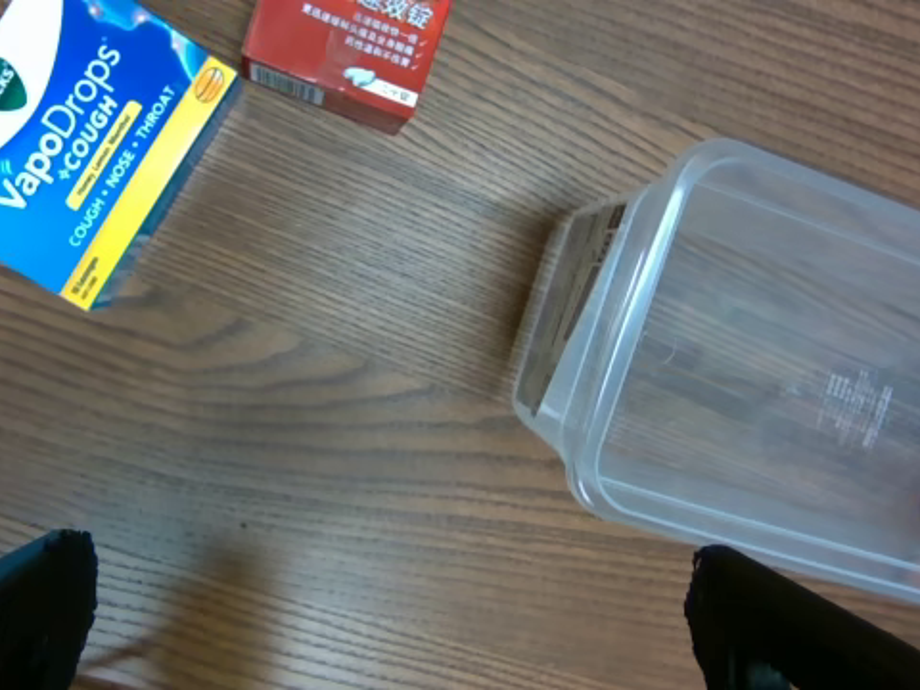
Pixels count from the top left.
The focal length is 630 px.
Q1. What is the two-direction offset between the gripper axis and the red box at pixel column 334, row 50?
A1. Left 0.8 inches; up 2.7 inches.

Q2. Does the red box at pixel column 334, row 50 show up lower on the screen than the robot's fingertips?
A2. No.

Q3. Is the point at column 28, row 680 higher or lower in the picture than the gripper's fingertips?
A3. Lower.

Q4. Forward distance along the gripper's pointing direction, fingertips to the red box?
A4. 7.9 inches.

